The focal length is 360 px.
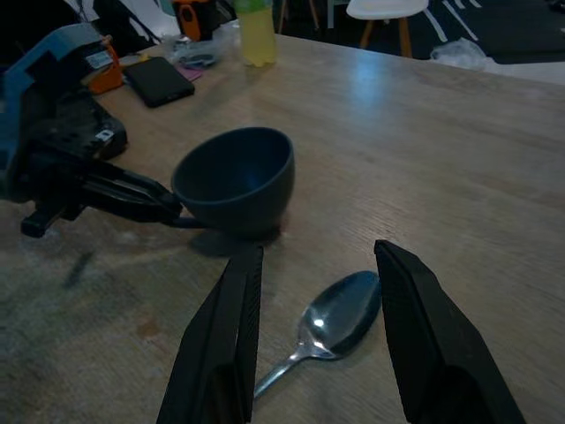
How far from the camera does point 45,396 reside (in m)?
0.21

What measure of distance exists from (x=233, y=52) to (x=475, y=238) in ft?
1.64

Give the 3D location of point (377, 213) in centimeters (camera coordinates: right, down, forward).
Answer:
(7.4, 0.5, 28.2)

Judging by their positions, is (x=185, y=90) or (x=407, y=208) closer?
(x=407, y=208)

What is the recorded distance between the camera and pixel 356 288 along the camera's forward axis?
0.739ft

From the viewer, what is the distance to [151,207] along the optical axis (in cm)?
25.6

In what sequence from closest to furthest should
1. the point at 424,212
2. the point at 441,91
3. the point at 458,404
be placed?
the point at 458,404, the point at 424,212, the point at 441,91

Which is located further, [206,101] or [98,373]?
[206,101]

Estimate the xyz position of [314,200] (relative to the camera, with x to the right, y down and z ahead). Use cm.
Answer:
(2.7, -0.5, 30.2)

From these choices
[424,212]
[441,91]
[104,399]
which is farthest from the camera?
[441,91]

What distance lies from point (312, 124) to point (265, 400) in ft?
0.96

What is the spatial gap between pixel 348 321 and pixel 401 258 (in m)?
0.13

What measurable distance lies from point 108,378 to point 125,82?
49.1 centimetres

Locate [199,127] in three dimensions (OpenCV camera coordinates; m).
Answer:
(-0.100, -0.095, 0.431)

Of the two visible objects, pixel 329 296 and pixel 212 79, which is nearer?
pixel 329 296

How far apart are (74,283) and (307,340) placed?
0.589 ft

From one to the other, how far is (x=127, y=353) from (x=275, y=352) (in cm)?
9.2

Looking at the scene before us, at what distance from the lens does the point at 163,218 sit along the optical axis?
26.4 cm

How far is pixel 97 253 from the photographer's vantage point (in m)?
0.29

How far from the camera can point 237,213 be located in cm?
23.7

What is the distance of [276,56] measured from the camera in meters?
0.56

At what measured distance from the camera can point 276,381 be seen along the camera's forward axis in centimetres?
19.4

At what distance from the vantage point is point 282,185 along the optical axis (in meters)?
0.24
